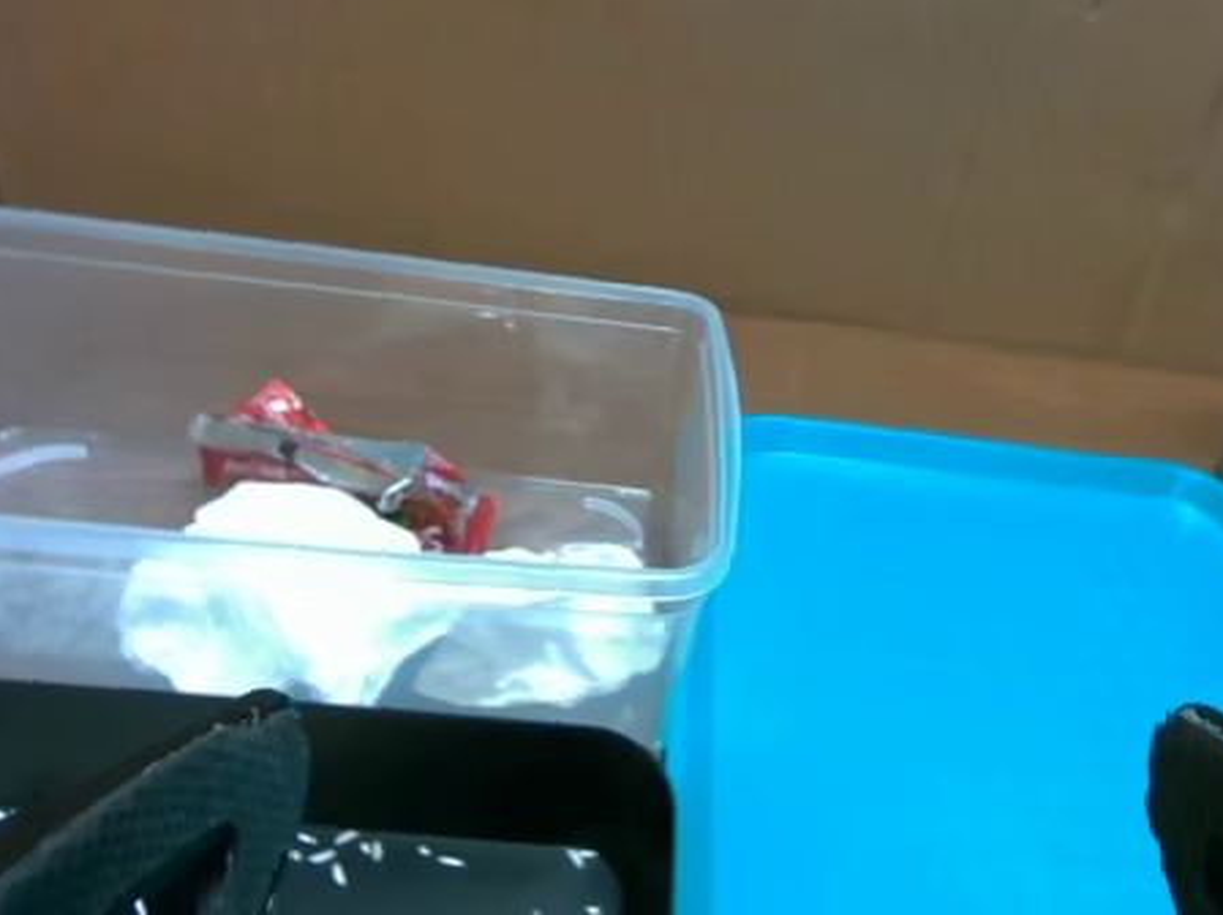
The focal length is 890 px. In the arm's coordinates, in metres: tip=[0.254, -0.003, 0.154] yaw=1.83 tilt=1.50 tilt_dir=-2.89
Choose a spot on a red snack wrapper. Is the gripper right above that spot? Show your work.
Red snack wrapper: at (268, 442)
Where the gripper would land: below the picture
Offset right in the picture ≈ -0.164 m
Offset up in the picture ≈ 0.225 m
Picture right, in the arm's axes = (cos(yaw), sin(yaw)) = (cos(1.83), sin(1.83)) = (-0.256, 0.967)
Picture up, in the arm's axes = (-sin(yaw), cos(yaw)) = (-0.967, -0.256)
Move = offset right · picture right + offset up · picture up = -0.164 · (-0.256, 0.967) + 0.225 · (-0.967, -0.256) = (-0.176, -0.216) m
Target = tip + move = (0.254, -0.003) + (-0.176, -0.216) = (0.078, -0.219) m
Length of the move = √((-0.176)² + (-0.216)²) = 0.279 m
Lined up (within 0.02 m)? 0.279 ≥ 0.02, so no
